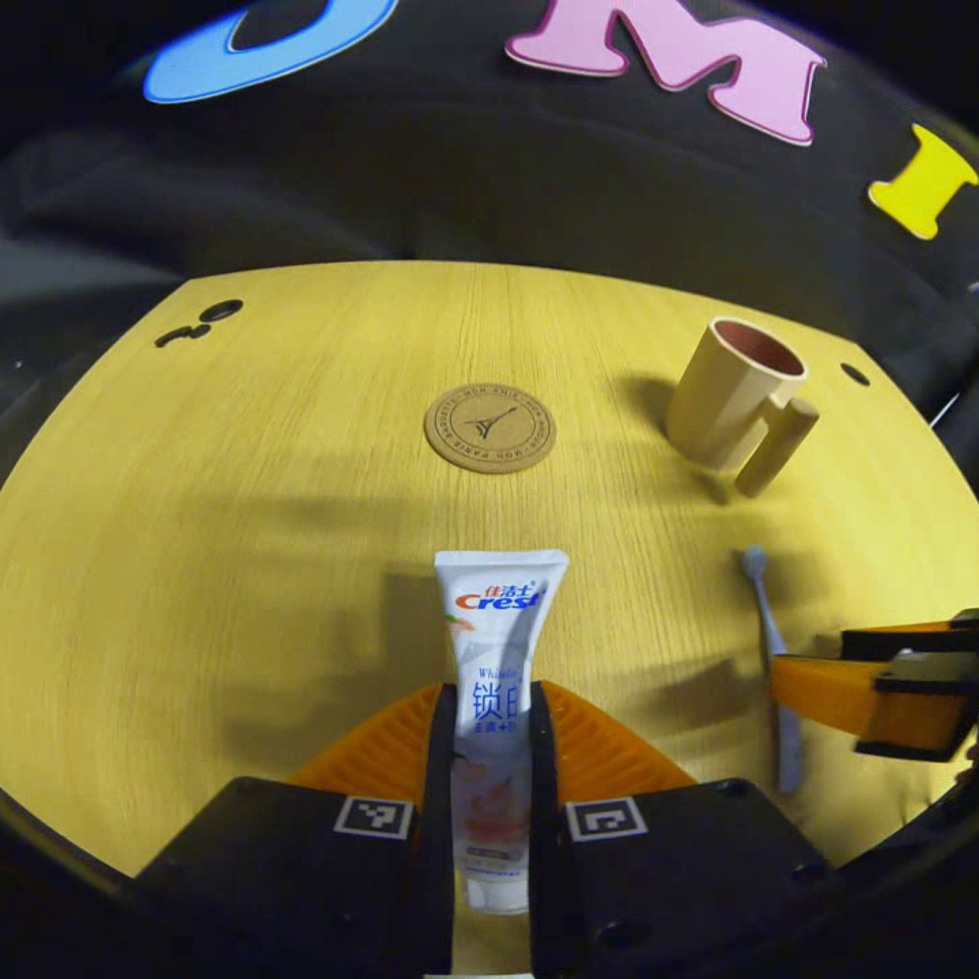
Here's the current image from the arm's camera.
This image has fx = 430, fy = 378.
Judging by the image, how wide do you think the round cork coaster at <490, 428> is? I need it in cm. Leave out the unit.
9.2
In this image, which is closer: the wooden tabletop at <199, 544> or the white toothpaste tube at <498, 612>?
white toothpaste tube
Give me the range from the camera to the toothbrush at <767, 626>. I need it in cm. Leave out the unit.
21.9
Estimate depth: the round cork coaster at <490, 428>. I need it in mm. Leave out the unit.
297
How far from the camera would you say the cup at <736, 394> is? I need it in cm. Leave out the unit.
24.5
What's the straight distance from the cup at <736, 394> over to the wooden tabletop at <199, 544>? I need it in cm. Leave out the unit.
34.7
